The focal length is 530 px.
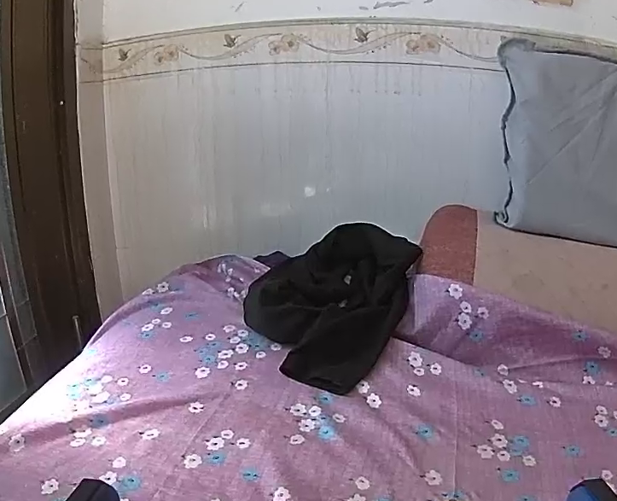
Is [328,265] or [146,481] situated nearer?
[146,481]

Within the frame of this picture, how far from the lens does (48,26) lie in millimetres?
1053

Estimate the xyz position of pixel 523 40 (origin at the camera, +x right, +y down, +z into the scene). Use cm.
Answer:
(41.2, -43.1, 92.1)

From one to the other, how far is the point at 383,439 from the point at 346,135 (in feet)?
2.244

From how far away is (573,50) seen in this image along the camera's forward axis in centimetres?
89.0

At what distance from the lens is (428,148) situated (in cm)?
107.3

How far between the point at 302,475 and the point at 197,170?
852mm

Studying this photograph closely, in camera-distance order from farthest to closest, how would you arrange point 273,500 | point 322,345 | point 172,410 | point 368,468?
point 322,345 → point 172,410 → point 368,468 → point 273,500

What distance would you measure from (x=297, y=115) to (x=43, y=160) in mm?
600

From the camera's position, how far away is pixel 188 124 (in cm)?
121.5

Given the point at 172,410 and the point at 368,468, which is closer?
the point at 368,468

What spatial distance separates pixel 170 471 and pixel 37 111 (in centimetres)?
90.5

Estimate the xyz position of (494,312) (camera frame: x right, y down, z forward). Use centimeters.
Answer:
(30.0, 9.6, 80.6)

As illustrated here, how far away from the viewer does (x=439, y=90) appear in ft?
3.392

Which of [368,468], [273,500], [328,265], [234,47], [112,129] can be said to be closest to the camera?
[273,500]

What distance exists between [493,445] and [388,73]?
764mm

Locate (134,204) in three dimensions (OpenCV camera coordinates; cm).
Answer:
(-45.6, -13.0, 132.8)

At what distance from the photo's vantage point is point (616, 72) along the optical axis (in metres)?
0.836

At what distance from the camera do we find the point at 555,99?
0.873 metres

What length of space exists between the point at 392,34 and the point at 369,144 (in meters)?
0.246

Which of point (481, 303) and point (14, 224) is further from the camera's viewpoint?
point (14, 224)

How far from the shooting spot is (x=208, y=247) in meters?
1.301

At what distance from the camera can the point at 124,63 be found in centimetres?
121.6
